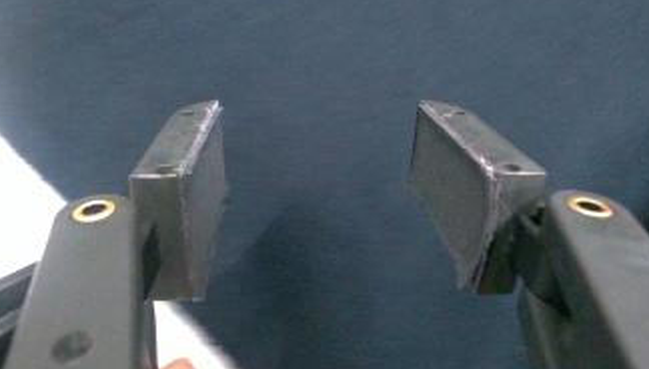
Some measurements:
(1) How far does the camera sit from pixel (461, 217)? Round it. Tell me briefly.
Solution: Estimated at 4 inches.
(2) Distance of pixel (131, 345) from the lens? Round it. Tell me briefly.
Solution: 2 inches from the camera.
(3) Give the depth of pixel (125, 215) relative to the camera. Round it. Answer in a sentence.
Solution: Pixel (125, 215) sits about 3 inches away.
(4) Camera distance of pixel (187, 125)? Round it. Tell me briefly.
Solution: Close to 4 inches.
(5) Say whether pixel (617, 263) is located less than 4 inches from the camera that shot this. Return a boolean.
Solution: true
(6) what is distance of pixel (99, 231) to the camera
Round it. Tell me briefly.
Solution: 3 inches or so.
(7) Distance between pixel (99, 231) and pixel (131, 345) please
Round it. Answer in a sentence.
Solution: That's roughly 1 inch.
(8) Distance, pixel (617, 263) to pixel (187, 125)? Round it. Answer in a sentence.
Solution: I'd say 3 inches.
